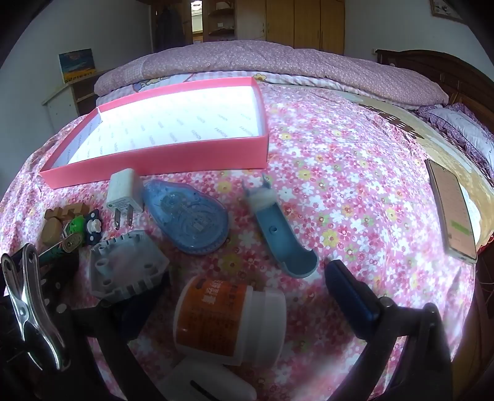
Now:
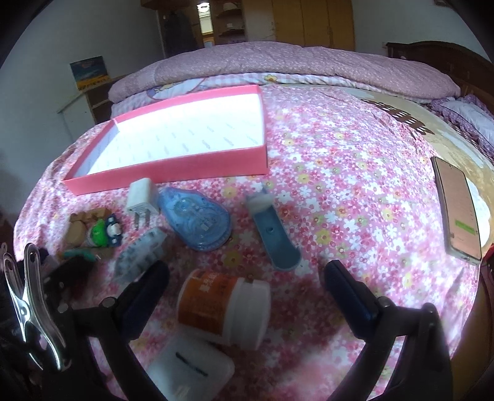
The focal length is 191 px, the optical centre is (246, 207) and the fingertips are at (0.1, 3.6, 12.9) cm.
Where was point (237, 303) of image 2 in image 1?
[250, 316]
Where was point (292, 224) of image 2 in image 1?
[297, 224]
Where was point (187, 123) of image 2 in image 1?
[175, 113]
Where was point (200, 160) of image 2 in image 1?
[192, 150]
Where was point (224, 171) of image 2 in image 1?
[218, 163]
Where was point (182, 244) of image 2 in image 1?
[170, 246]
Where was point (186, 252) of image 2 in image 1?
[176, 256]
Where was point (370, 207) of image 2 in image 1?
[375, 206]
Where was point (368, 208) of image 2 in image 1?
[373, 207]
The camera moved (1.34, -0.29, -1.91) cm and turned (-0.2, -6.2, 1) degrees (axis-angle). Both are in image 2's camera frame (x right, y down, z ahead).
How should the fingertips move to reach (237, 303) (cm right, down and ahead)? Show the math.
In image 1: (250, 316)
Lens distortion: large, but it has little effect on this depth
Corrected for the turn = (250, 316) rotated by (0.2, 6.2, -1) degrees = (273, 316)
Shift in x = 273 − 237 = 36 px
Pixels from centre = 273 − 246 = 27 px
Depth = (focal length × move right − pixels from centre × move ahead) ÷ shift = (191 × 1.34 − 27 × (-1.91)) ÷ 36 = (255.94 − (-51.57)) ÷ 36 = 307.51 ÷ 36 = 8.5 cm
Right of the camera ≈ -0.5 cm
Down from the camera ≈ 4.7 cm
From the fingertips = (right, down, depth) − fingertips = (-0.5, 4.7, 8.5) − (0.1, 3.6, 12.9) = (-0.6, 1.1, -4.4) cm
If I closed now, would that point be between the fingertips? maybe
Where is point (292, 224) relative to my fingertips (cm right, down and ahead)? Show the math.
In image 1: (297, 224)
Lens distortion: small
Corrected for the turn = (297, 224) rotated by (0.2, 6.2, -1) degrees = (320, 223)
Shift in x = 320 − 292 = 28 px
Pixels from centre = 320 − 246 = 74 px
Depth = (focal length × move right − pixels from centre × move ahead) ÷ shift = (191 × 1.34 − 74 × (-1.91)) ÷ 28 = (255.94 − (-141.34)) ÷ 28 = 397.28 ÷ 28 = 14.2 cm
Right of the camera = (x − centre x) × depth ÷ focal length = (292 − 246) × 14.2 ÷ 191 = 3.4 cm
Down from the camera = (y − centre y) × depth ÷ focal length = (224 − 207) × 14.2 ÷ 191 = 1.3 cm
From the fingertips = (right, down, depth) − fingertips = (3.4, 1.3, 14.2) − (0.1, 3.6, 12.9) = (3.3, -2.3, 1.3) cm
If I closed now, would that point be between the fingertips? no
